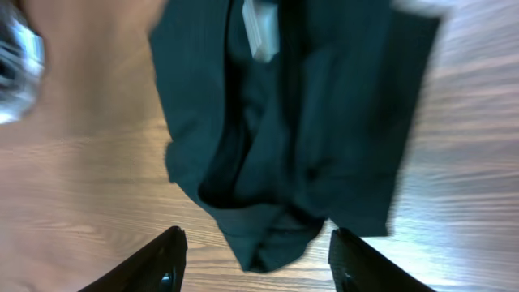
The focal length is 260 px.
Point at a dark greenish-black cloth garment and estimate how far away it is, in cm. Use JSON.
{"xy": [289, 126], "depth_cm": 21.1}
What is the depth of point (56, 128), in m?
0.439
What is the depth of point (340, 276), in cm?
8.5
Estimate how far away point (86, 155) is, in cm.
41.4
